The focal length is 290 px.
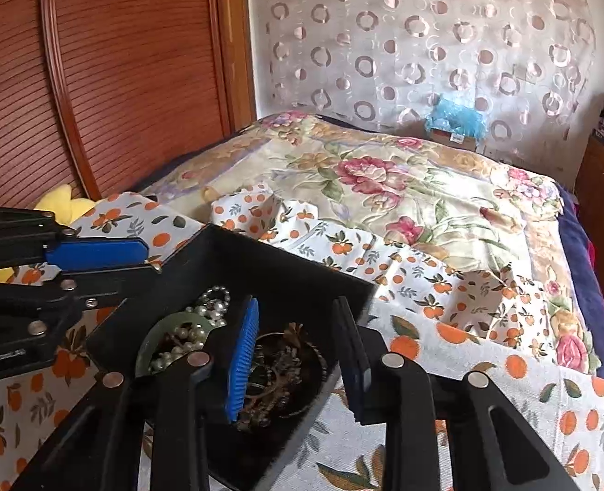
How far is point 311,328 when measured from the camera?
18.8 cm

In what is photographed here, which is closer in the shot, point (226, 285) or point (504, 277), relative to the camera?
point (226, 285)

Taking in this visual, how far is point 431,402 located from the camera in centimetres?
5.9

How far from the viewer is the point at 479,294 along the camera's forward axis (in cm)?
49.9

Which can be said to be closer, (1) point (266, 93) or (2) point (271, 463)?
(2) point (271, 463)

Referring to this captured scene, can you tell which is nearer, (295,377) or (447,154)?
(295,377)

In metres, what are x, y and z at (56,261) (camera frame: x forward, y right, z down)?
(0.110, -0.130, 0.010)

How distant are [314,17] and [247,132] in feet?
3.68

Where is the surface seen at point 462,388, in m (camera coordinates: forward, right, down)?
(0.067, 0.047, 0.042)

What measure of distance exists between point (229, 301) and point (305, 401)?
0.352 feet

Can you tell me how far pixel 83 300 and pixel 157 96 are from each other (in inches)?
40.12

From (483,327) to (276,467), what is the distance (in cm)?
47.2

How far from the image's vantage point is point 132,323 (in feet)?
0.52

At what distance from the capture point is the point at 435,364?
0.17m

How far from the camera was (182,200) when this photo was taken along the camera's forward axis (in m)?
0.74

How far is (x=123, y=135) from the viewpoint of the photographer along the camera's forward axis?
2.541ft

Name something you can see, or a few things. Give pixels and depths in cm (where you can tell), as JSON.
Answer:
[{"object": "black open box", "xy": [278, 261], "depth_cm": 18.0}, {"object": "green bangle", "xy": [152, 340]}, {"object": "wooden wardrobe", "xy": [87, 60], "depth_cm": 53.4}]

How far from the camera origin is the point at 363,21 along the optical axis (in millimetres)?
1381
